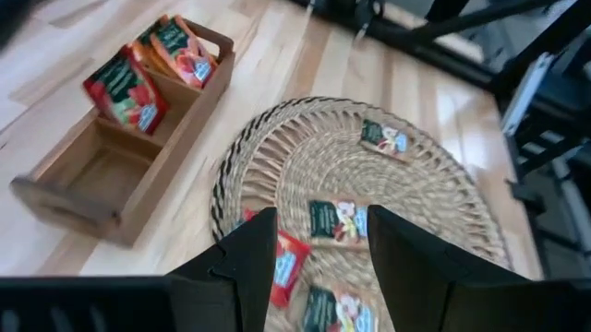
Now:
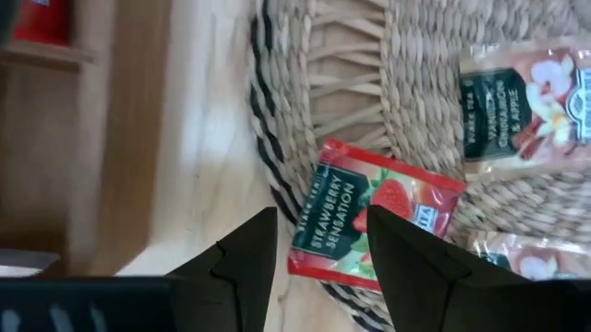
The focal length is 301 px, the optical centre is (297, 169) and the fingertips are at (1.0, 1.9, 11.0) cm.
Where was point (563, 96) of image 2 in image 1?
[351, 216]
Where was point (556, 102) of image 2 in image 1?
[348, 218]
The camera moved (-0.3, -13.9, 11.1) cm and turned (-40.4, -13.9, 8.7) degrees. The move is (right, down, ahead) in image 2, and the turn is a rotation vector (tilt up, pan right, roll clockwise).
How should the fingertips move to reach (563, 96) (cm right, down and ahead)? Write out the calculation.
Same point in image 1: (351, 216)
Lens distortion: small
Corrected for the turn = (351, 216) rotated by (40.4, 13.9, -8.7) degrees = (441, -42)
Disparity in y = -42 − 96 = -138 px
Pixels from centre = -42 − 169 = -211 px
Depth = (focal length × move down − pixels from centre × move ahead) ÷ disparity = (301 × (-13.9) − (-211) × 11.1) ÷ (-138) = (-4183.9 − (-2342.1)) ÷ (-138) = -1841.8 ÷ (-138) = 13.3 cm
Right of the camera ≈ 12.0 cm
Down from the camera ≈ -3.3 cm
Offset = (right, down, depth) − fingertips = (12.0, -3.3, 13.3) − (1.0, 1.9, 11.0) = (11.0, -5.2, 2.3) cm
Between the fingers? no
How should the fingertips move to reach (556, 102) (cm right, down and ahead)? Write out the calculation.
Same point in image 1: (348, 218)
Lens distortion: small
Corrected for the turn = (348, 218) rotated by (40.4, 13.9, -8.7) degrees = (437, -38)
Disparity in y = -38 − 102 = -140 px
Pixels from centre = -38 − 169 = -207 px
Depth = (focal length × move down − pixels from centre × move ahead) ÷ disparity = (301 × (-13.9) − (-207) × 11.1) ÷ (-140) = (-4183.9 − (-2297.7)) ÷ (-140) = -1886.2 ÷ (-140) = 13.5 cm
Right of the camera ≈ 11.8 cm
Down from the camera ≈ -3.0 cm
Offset = (right, down, depth) − fingertips = (11.8, -3.0, 13.5) − (1.0, 1.9, 11.0) = (10.8, -4.9, 2.5) cm
Between the fingers? no
